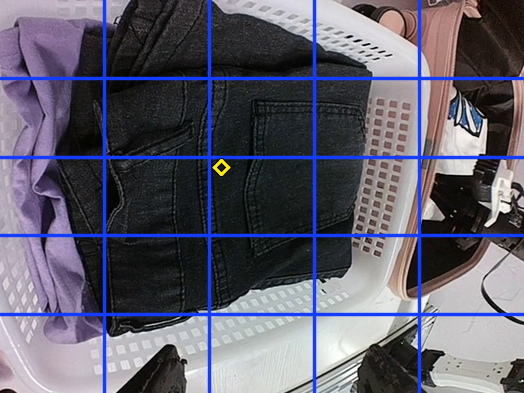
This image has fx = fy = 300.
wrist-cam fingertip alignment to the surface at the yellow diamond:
3.7 centimetres left, then 2.3 centimetres up
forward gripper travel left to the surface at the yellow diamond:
13.9 centimetres
